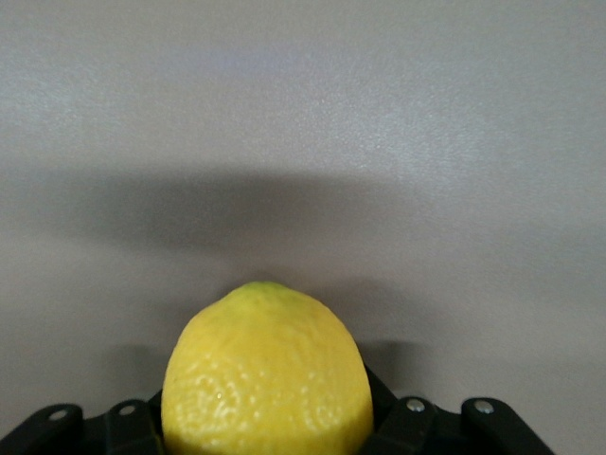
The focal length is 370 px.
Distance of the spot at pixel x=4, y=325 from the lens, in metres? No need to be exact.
Maybe 0.16 metres.
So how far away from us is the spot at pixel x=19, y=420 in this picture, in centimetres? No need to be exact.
That's 16 centimetres.
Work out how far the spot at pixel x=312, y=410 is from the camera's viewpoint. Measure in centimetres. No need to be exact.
10 centimetres, roughly.
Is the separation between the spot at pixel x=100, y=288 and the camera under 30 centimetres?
yep
